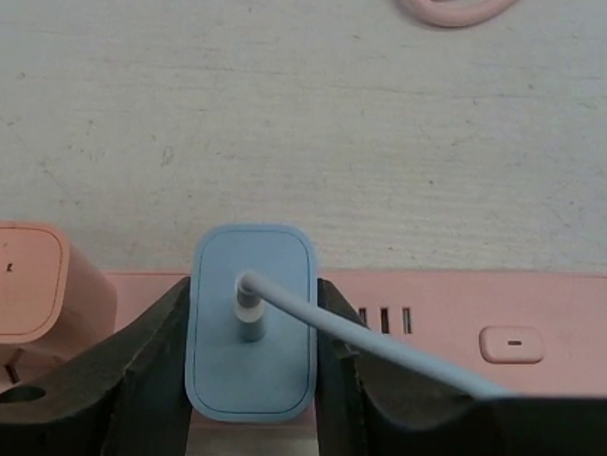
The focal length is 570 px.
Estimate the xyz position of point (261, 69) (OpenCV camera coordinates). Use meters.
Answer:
(-0.017, -0.063, 0.226)

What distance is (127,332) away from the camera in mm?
105

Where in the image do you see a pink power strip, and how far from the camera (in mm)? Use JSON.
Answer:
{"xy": [453, 318], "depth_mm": 164}

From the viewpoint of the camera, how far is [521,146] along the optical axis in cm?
21.9

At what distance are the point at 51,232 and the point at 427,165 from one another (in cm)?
13.8

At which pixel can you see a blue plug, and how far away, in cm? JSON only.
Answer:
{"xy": [251, 362], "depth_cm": 11.8}

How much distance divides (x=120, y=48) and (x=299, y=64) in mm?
72

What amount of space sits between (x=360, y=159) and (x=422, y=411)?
0.496 feet

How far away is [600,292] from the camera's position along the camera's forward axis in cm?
17.0

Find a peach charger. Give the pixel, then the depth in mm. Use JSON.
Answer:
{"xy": [21, 296], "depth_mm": 117}

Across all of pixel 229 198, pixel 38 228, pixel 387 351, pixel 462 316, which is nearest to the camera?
pixel 387 351

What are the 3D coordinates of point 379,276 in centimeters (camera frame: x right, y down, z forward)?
(2.2, 1.4, 16.8)

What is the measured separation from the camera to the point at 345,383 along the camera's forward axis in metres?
0.086

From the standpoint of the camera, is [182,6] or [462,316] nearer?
[462,316]

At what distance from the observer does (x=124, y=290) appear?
15.8cm

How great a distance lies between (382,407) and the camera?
2.82 inches

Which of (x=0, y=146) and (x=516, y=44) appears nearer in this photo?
(x=0, y=146)

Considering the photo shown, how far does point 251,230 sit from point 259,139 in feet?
0.305

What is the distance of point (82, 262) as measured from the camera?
0.130 metres

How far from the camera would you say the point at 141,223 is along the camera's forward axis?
0.199 meters
